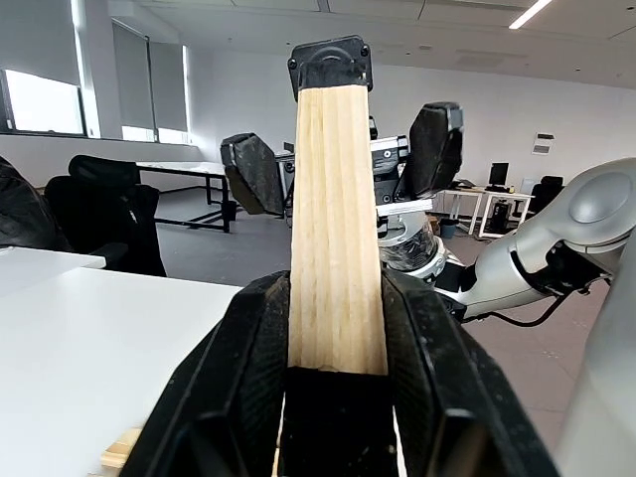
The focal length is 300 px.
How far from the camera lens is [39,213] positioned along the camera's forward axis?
0.853 m

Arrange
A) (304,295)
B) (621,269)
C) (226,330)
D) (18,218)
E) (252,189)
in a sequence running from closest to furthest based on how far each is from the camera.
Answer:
(226,330) < (304,295) < (252,189) < (621,269) < (18,218)

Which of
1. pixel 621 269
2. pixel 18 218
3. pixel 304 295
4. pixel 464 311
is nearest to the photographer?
pixel 304 295

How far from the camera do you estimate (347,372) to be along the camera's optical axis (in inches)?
3.21

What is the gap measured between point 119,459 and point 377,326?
34.4 cm

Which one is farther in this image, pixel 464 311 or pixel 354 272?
pixel 464 311

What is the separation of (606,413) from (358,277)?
0.309 meters

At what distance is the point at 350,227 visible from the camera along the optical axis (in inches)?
3.91

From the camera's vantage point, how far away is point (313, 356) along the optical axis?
0.084m

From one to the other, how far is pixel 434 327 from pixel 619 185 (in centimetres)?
29.8

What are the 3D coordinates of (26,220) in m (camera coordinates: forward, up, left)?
(0.834, 0.105, 0.839)

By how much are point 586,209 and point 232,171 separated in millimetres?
301

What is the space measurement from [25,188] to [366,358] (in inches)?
46.28

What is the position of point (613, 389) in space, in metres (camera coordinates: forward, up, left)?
(0.247, -0.110, -0.239)

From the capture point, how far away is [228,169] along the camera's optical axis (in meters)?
0.131

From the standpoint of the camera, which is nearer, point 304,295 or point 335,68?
point 304,295

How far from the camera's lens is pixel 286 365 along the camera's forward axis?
8.2 cm

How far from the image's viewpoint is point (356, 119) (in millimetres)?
117

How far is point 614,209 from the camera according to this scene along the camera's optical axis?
24.8 centimetres

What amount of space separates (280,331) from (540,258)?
1.036 feet

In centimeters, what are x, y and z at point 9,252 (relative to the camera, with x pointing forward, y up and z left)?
(81.2, 1.3, 86.6)

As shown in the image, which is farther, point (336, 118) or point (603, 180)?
point (603, 180)

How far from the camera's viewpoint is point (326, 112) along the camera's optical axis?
120 millimetres
